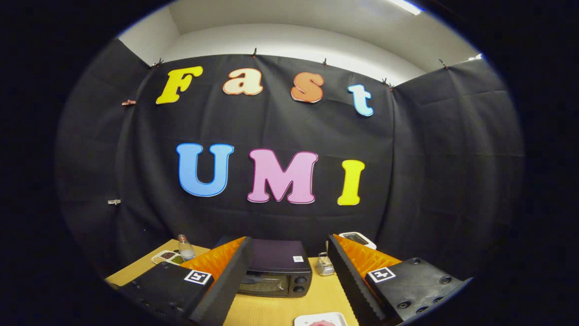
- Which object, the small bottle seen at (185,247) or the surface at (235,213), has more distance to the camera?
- the surface at (235,213)
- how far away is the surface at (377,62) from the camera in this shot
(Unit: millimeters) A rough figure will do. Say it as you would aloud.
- one thousand seventy-eight millimetres
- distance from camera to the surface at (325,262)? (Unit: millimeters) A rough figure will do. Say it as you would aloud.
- five hundred eighty-nine millimetres
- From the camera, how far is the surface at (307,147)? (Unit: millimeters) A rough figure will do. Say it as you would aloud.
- eight hundred forty-three millimetres
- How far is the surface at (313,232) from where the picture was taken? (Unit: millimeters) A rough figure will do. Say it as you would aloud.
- eight hundred twenty-five millimetres
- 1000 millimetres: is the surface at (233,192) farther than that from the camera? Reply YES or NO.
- NO
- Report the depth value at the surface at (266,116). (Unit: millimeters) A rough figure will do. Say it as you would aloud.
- eight hundred eleven millimetres
